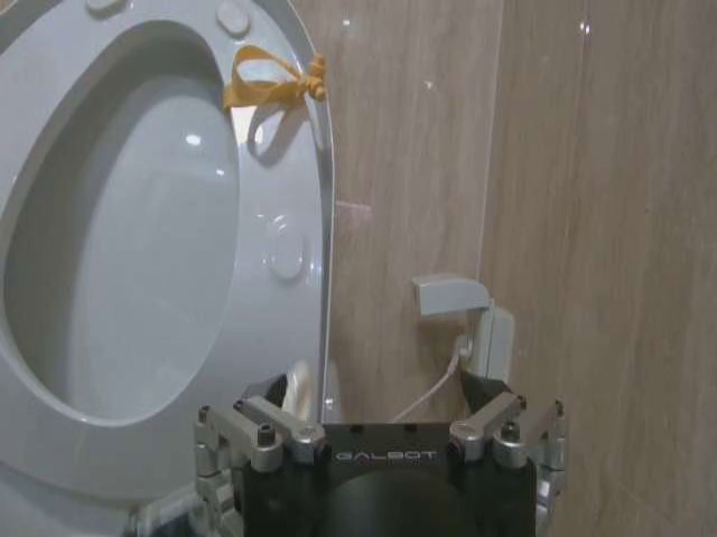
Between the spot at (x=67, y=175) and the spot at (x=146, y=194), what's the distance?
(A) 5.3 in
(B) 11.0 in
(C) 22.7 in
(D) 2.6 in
(D)
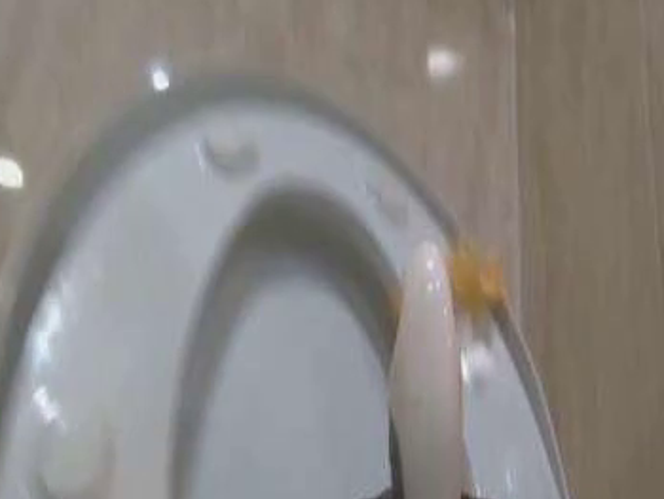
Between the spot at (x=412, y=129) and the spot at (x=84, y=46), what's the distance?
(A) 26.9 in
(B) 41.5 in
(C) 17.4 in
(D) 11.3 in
(C)
